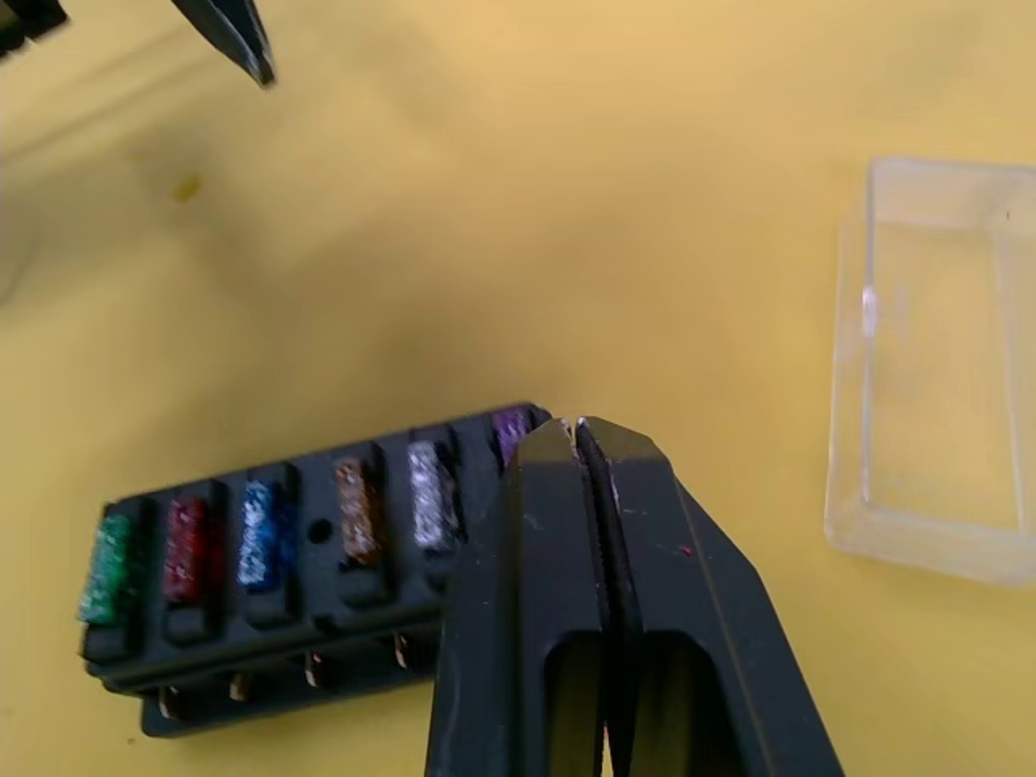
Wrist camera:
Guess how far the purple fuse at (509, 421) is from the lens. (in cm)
It's about 12.5 centimetres away.
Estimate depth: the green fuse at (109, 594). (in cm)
About 11.2 centimetres from the camera.
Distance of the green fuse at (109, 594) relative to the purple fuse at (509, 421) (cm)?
Approximately 7.8 centimetres.
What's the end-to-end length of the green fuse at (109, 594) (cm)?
About 1.9 centimetres, I think.
